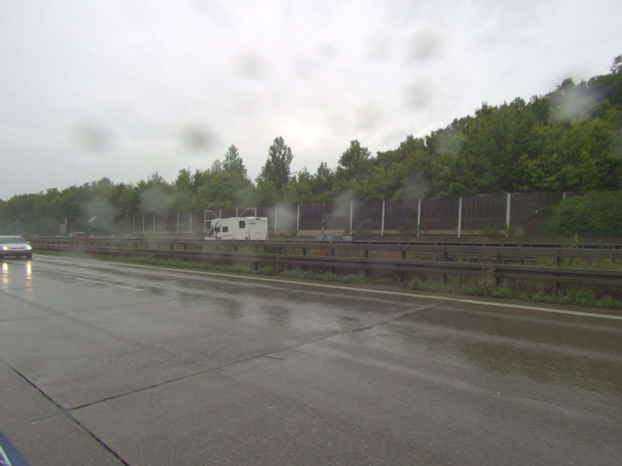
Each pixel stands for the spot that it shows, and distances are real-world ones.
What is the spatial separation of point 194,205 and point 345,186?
35242 mm

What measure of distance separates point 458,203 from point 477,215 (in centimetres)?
198

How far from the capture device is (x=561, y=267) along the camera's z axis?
870 cm

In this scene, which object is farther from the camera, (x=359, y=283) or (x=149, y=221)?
(x=149, y=221)

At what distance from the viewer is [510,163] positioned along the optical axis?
3428 cm

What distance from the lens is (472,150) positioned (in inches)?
1450

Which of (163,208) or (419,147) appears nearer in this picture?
(419,147)

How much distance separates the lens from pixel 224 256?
1716 cm

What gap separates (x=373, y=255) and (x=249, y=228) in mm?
23434

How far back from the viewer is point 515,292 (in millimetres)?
9146

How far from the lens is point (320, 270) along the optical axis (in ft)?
47.1

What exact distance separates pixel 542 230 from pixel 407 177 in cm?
1280

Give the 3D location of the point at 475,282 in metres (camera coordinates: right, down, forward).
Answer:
(3.92, 1.16, 9.83)

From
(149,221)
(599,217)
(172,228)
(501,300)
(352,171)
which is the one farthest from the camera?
(149,221)

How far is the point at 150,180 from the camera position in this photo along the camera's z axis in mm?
76679

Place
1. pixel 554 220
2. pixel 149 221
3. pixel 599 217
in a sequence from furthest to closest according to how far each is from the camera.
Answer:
pixel 149 221
pixel 554 220
pixel 599 217

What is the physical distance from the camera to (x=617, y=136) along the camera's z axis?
3177cm

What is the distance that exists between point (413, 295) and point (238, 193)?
55.4 meters

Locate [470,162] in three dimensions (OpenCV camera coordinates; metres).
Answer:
(14.16, -6.11, 36.63)

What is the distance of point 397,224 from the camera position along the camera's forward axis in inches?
1588

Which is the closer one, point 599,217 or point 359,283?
point 359,283

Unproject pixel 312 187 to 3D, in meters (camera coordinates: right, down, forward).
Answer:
(0.19, -5.68, 53.20)

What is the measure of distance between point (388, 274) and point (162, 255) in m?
12.7
